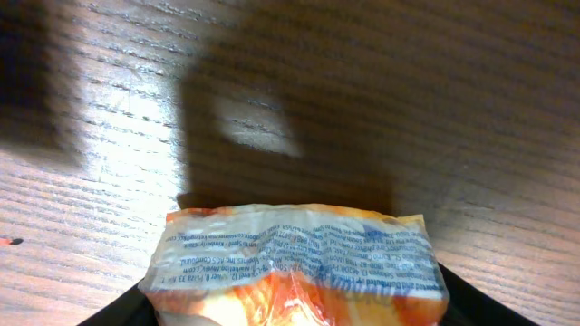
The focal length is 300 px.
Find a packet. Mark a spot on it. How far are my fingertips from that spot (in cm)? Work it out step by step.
Where the fingertips would meet: at (286, 269), depth ~ 9.5 cm
Packet: at (313, 263), depth ~ 6.7 cm
Ahead = object depth - fingertip depth = 6.7 - 9.5 = -2.8 cm
Right of the fingertips ~ 0.6 cm
Down from the fingertips ~ -1.2 cm
Distance = sqrt(ahead**2 + right**2 + down**2) = sqrt((-2.8)**2 + 0.6**2 + (-1.2)**2) = 3.1 cm
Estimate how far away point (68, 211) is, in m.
0.087
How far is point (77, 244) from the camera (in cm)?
9.5
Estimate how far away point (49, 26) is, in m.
0.061
